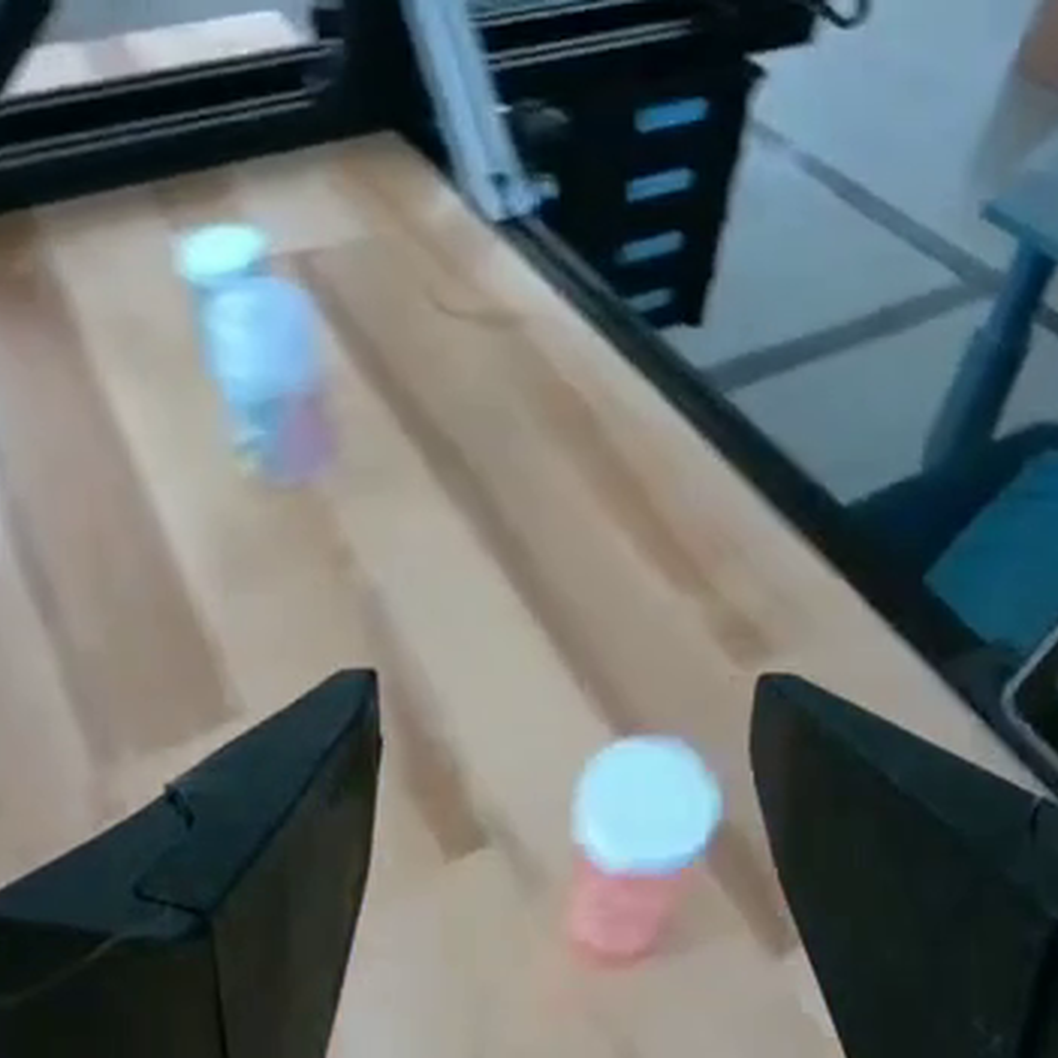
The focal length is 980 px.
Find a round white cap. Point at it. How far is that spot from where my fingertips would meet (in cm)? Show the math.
Where the fingertips would meet: at (585, 722), depth ≈ 11.0 cm
Round white cap: at (646, 788), depth ≈ 18.5 cm
Forward = object depth - fingertip depth = 18.5 - 11.0 = 7.5 cm
Right of the fingertips ≈ 1.9 cm
Down from the fingertips ≈ 2.6 cm
Total distance = √(forward² + right² + down²) = √(7.5² + 1.9² + 2.6²) = 8.2 cm
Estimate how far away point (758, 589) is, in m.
0.301
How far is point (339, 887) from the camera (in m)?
0.085
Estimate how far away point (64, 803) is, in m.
0.247
